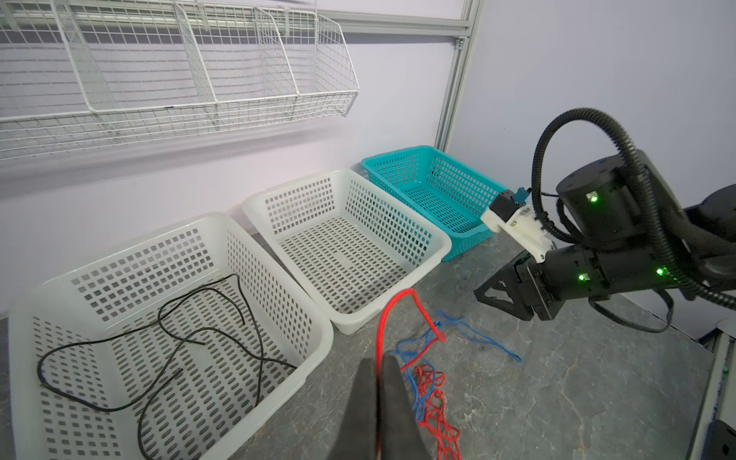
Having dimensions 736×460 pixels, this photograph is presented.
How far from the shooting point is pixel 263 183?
59.6 cm

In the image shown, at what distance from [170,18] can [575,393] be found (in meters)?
0.779

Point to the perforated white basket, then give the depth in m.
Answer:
(322, 330), 0.322 m

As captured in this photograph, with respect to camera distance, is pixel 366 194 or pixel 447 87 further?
pixel 447 87

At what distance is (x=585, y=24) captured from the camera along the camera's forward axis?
1.709ft

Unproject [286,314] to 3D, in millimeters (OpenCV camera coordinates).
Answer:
(-128, 123, 385)

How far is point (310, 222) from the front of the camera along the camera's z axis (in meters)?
0.622

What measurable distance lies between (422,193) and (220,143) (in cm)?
52.8

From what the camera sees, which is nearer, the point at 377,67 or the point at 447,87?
the point at 377,67

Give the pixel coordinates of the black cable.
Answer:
[261, 358]

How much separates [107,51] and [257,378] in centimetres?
47.4

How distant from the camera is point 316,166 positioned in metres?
0.658

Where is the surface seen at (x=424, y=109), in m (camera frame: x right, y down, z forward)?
(0.157, -0.326, 0.777)

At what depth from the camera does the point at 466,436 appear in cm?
34.0

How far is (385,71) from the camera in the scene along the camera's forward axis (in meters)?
0.636

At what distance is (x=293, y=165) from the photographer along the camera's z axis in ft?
2.031

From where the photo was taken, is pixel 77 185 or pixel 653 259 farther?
pixel 77 185

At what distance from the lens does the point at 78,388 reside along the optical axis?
0.306 m

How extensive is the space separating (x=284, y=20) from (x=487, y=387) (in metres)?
0.639

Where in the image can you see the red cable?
[380, 334]
